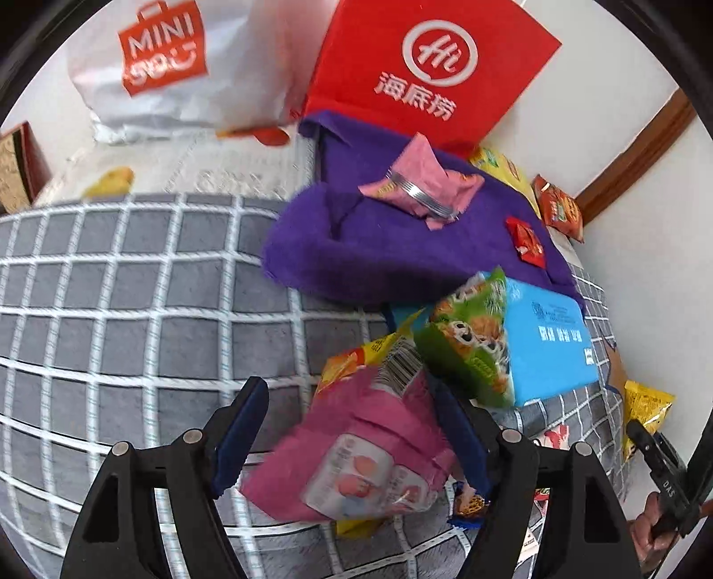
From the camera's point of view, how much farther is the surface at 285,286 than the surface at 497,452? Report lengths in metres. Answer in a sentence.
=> Measured from the camera, the surface at 285,286 sits behind the surface at 497,452 by 0.101m.
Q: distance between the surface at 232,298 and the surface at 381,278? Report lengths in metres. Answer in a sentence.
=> Going straight from the surface at 232,298 to the surface at 381,278 covers 0.088m.
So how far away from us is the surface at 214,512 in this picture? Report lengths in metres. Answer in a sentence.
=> Along the camera's viewing axis, the surface at 214,512 is 0.046m out.
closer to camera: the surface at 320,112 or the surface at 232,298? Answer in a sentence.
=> Between the surface at 320,112 and the surface at 232,298, the lens is nearest to the surface at 232,298.
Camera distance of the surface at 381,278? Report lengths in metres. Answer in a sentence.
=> The surface at 381,278 has a depth from the camera of 0.159m.
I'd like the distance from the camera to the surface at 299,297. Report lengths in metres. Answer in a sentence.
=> Looking through the camera, the surface at 299,297 is about 0.166m away.
